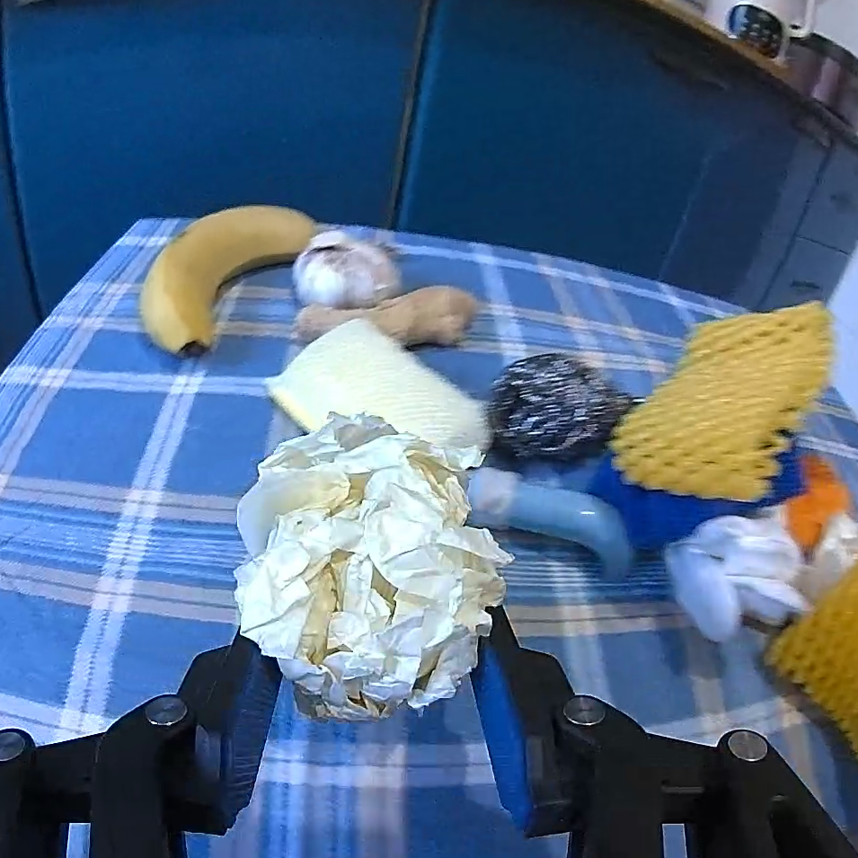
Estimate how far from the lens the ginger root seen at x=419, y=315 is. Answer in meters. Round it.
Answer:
0.26 m.
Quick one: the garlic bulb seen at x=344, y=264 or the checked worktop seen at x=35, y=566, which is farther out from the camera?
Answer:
The garlic bulb.
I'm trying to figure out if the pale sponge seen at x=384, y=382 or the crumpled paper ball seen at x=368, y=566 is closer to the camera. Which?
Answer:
The crumpled paper ball.
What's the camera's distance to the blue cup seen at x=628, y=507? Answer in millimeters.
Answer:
177 mm.
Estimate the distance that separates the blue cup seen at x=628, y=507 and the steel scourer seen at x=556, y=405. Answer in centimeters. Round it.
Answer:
5 cm.
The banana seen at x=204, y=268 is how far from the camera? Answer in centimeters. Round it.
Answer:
26 cm.
